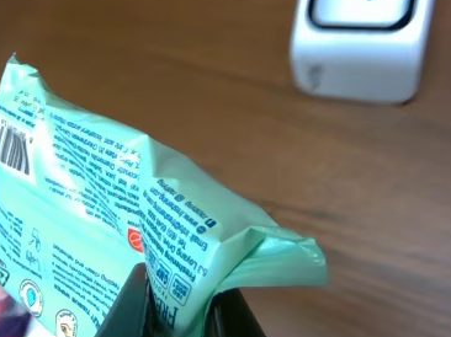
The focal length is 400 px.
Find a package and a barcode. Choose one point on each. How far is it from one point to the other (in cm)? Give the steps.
Package: at (107, 203), depth ≈ 9.7 cm
Barcode: at (9, 138), depth ≈ 13.2 cm
Offset across the image ≈ 4.2 cm
Depth offset = 13.2 - 9.7 = 3.5 cm
Straight-line distance = √(offset across the image² + depth offset²) = √(4.2² + 3.5²) = 5.5 cm
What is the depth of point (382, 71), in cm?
28.0
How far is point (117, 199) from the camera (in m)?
0.093
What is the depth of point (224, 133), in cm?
36.9
